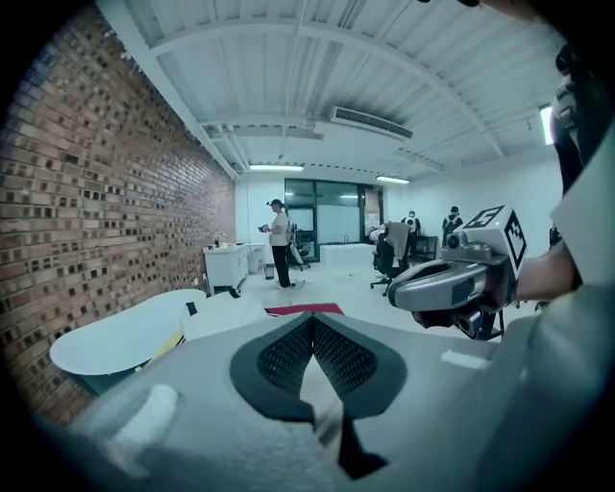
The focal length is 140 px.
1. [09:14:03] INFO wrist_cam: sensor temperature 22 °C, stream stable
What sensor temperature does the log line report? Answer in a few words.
22 °C
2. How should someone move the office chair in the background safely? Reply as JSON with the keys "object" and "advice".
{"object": "office chair", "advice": "Check that the floor is clear, then hold the backrest and roll it slowly."}
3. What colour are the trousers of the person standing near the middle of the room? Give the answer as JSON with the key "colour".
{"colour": "black"}
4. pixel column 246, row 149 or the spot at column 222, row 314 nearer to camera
The spot at column 222, row 314
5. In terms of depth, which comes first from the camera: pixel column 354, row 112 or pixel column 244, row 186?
Pixel column 354, row 112
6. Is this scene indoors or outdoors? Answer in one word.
Indoors
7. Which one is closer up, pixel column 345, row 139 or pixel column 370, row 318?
Pixel column 370, row 318
